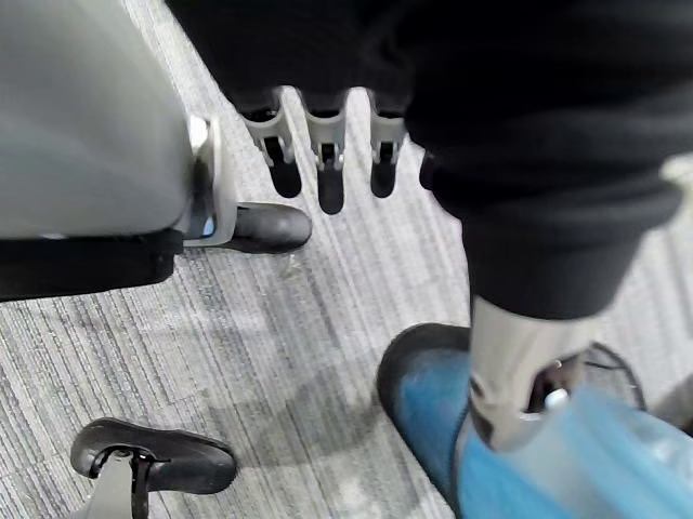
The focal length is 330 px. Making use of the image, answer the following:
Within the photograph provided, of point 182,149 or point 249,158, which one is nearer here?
point 182,149

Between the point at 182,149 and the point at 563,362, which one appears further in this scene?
the point at 182,149

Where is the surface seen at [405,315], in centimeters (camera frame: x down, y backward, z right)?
(7.5, -52.7, 7.9)

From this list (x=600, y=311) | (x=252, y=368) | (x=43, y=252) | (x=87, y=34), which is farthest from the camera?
(x=252, y=368)

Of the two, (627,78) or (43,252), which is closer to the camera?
(627,78)

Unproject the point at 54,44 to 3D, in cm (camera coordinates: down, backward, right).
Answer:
(-6.0, -8.6, -8.0)

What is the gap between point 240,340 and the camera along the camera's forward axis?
0.47m

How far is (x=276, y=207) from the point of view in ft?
1.48

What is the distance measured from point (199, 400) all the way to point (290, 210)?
0.954 ft

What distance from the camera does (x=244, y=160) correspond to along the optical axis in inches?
18.73

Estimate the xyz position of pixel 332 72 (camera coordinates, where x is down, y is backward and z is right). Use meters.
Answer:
(-0.039, -0.066, -0.005)

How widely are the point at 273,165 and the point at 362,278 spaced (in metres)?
0.37

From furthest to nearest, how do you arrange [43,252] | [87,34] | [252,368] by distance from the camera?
[252,368] > [43,252] > [87,34]

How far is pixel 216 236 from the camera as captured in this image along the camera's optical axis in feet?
0.79

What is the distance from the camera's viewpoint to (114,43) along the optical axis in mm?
113

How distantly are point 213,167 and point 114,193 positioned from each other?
3.08 inches

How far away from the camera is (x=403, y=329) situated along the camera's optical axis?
0.53m

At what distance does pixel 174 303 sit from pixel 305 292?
0.18m

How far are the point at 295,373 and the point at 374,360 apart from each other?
0.402ft

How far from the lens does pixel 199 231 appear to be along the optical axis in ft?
0.71

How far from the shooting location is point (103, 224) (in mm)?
149

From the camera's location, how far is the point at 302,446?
0.48m

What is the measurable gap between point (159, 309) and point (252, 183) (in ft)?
0.71
